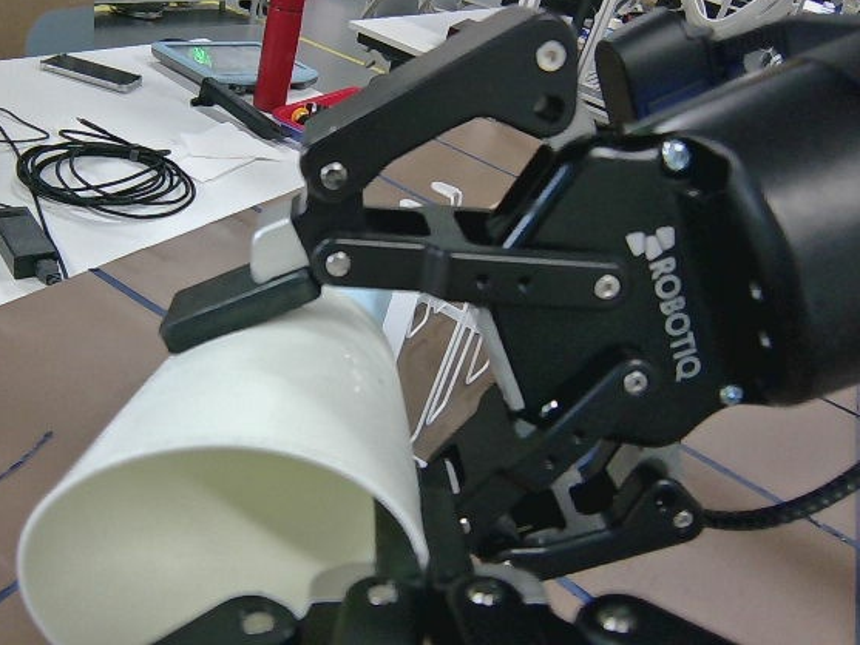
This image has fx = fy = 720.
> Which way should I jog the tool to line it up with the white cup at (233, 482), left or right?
left
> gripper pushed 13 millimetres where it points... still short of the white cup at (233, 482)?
yes
